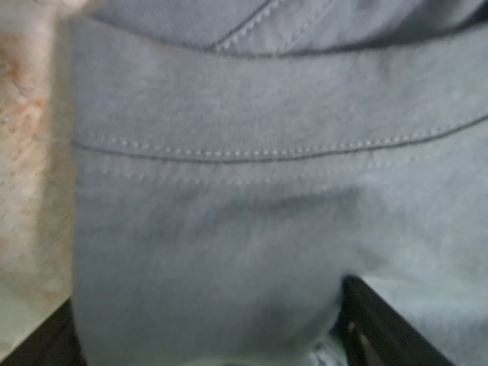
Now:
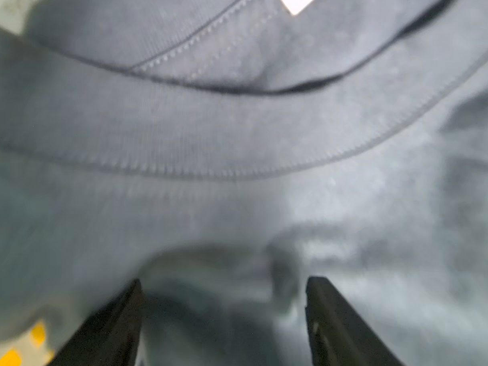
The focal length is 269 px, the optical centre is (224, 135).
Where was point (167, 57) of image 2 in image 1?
moved
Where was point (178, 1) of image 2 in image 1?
moved
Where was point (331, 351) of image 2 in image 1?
on the gripper
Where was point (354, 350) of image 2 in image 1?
on the gripper
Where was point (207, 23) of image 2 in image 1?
moved
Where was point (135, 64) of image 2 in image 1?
moved
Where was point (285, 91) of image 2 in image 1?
moved
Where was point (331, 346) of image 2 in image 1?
on the gripper
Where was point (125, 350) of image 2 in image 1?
on the gripper
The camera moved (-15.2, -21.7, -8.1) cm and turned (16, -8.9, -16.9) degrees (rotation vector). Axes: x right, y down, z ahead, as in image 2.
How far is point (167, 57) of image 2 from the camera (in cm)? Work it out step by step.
Same point in image 1: it moved, so can't triangulate
Estimated depth ≈ 8.7 cm
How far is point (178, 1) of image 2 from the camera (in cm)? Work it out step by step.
Same point in image 1: it moved, so can't triangulate
Estimated depth ≈ 8.2 cm
